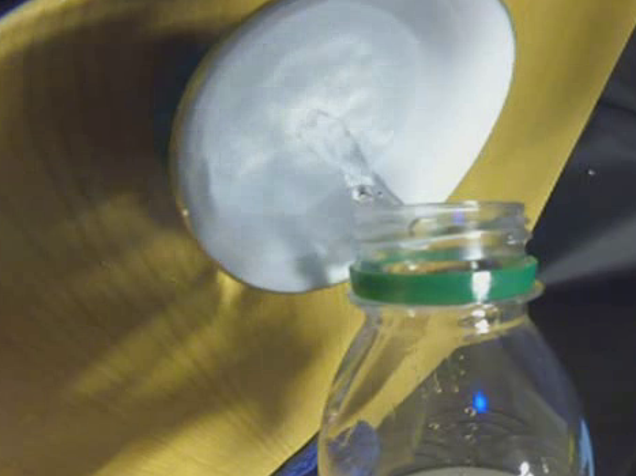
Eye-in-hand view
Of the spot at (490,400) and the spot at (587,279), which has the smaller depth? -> the spot at (490,400)
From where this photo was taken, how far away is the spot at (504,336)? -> approx. 8 cm
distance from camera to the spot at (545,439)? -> approx. 7 cm
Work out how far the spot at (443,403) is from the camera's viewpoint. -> approx. 8 cm
